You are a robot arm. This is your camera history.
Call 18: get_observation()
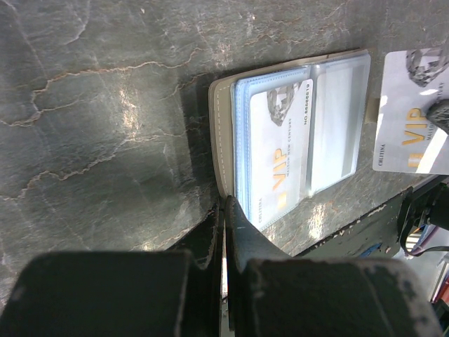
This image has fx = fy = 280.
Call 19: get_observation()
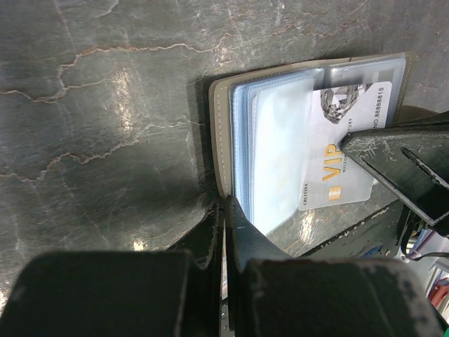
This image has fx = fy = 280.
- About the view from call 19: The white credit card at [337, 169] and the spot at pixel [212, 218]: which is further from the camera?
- The white credit card at [337, 169]
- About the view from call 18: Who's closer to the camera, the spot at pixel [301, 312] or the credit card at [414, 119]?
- The spot at pixel [301, 312]
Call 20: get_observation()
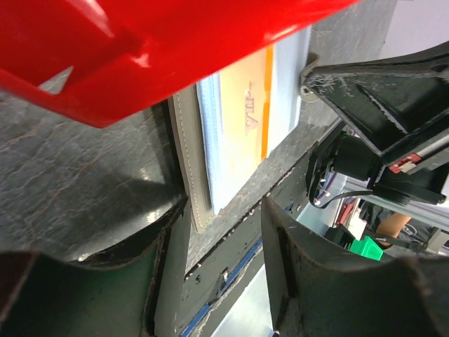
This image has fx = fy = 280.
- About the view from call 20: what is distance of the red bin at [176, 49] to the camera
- 0.050 m
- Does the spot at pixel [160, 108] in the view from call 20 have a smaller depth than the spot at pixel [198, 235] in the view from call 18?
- No
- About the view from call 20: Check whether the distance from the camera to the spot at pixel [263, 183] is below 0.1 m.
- No
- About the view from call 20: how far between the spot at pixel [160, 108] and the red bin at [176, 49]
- 0.074 m
